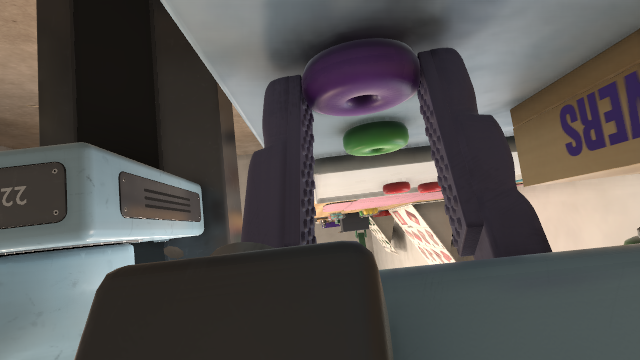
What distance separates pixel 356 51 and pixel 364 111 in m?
0.027

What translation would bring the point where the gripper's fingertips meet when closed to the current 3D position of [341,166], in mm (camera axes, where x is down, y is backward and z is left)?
(17, -142, -18)

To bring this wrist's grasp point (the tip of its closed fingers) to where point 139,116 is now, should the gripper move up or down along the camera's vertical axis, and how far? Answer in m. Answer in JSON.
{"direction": "up", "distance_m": 0.075}

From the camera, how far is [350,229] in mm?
1532

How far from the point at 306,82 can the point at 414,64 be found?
0.095 feet

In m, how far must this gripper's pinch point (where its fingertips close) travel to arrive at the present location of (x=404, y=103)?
0.060

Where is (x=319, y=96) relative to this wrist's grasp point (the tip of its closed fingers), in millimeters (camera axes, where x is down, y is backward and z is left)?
(4, 14, -3)

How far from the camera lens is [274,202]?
84mm

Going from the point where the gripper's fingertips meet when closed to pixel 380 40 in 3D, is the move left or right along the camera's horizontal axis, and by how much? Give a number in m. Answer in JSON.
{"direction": "right", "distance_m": 0.019}

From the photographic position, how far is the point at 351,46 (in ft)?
0.307

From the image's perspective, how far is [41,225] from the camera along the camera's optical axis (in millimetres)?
287

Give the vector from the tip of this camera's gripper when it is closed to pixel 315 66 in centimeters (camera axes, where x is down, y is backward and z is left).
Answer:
(-0.3, 1.8, -0.2)

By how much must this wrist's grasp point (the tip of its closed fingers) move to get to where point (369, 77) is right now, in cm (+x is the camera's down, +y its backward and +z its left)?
(0.1, 2.2, -1.6)

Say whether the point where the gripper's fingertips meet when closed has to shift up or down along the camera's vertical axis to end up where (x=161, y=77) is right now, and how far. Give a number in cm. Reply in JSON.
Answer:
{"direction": "up", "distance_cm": 13.9}

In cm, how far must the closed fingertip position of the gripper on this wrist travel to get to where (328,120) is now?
5.8

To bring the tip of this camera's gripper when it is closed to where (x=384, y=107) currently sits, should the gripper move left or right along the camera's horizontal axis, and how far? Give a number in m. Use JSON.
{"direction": "right", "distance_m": 0.023}

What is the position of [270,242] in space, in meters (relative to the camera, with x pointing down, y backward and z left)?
(0.013, -0.079, 0.010)

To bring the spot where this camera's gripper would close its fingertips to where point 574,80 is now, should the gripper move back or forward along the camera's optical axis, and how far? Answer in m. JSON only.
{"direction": "forward", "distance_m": 0.027}

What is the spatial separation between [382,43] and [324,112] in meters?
0.028

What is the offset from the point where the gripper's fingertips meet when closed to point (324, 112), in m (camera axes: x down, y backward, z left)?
(0.006, 0.002, -0.005)
